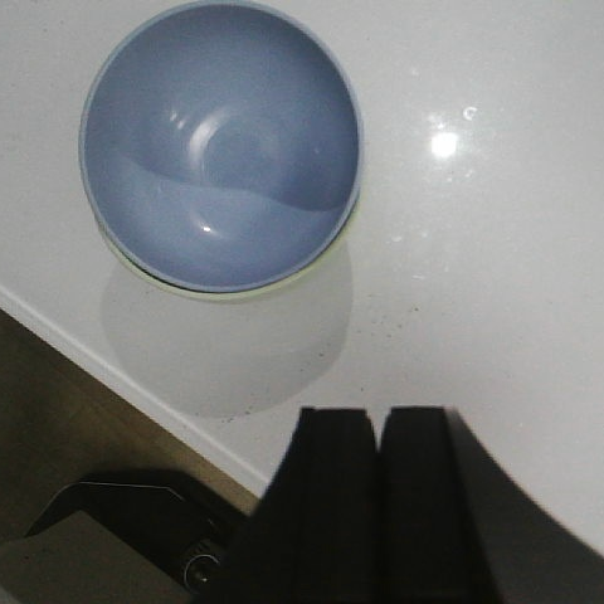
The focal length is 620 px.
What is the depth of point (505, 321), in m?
0.341
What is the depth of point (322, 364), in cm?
33.4
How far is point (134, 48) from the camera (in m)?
0.297
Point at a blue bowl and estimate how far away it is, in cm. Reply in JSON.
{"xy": [222, 144], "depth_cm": 35.5}
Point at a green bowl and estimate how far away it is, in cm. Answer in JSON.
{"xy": [327, 242], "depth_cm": 29.0}
